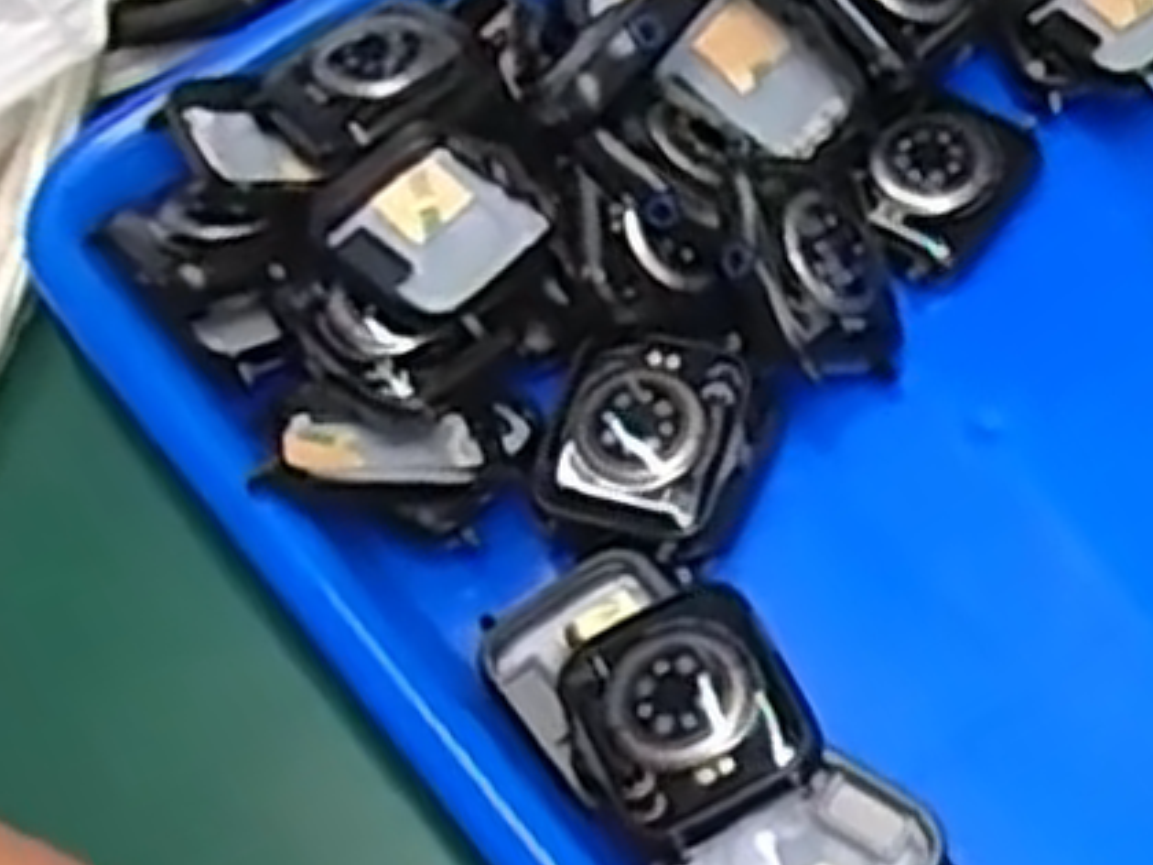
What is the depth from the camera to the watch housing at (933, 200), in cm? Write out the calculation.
Edges: (1014, 122), (894, 268)
Physical span parallel to the image plane ≈ 3.9 cm
Apparent span = √((1014 − 894)² + (268 − 122)²) = 189 px
Focal length ≈ 1940 px
Depth = focal length × physical span / apparent span = 1940 × 3.9 / 189 = 40.0 cm
